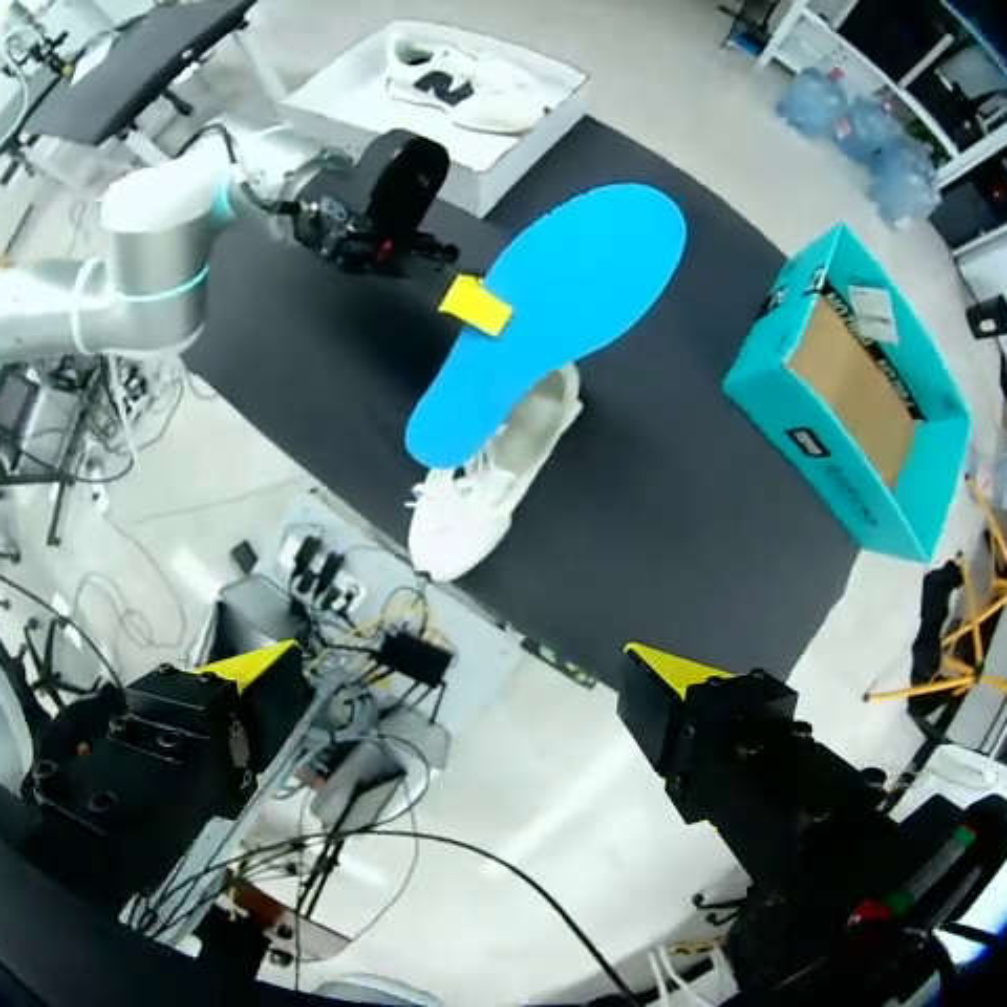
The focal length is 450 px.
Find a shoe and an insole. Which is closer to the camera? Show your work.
Shoe: at (464, 504), depth ~ 45.8 cm
Insole: at (594, 263), depth ~ 22.6 cm
Depths: 22.6 < 45.8
Answer: insole
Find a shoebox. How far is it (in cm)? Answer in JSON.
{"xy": [473, 187], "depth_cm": 46.3}
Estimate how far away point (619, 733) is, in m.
1.315
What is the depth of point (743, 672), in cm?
53.3
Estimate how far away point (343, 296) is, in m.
0.543
